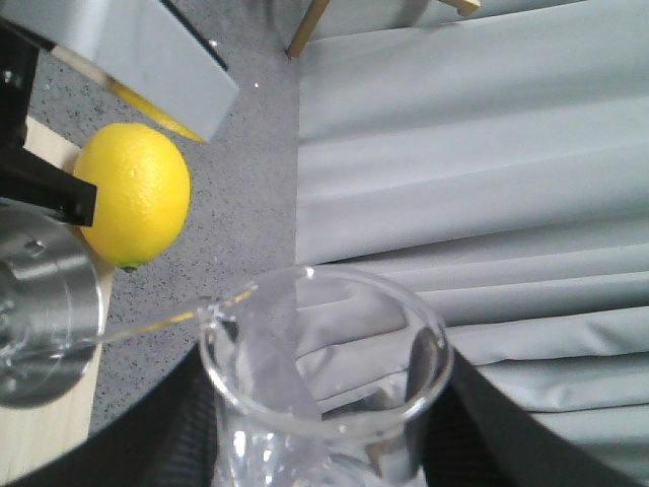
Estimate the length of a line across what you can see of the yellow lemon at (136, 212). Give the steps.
Real size ~ 8.2 cm
Edges: (125, 123), (143, 263)
Size in the image = sqrt((143 - 125)**2 + (263 - 123)**2) = 141 px
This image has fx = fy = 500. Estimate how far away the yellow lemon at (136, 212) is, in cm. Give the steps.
Depth = focal length * real size / size in the image = 500 * 8.2 / 141 = 29.1 cm
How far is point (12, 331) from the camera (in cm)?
13.9
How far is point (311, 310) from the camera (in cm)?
12.6
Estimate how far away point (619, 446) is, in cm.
47.7
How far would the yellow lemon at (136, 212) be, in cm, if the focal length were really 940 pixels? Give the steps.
Depth = focal length * real size / size in the image = 940 * 8.2 / 141 = 54.7 cm
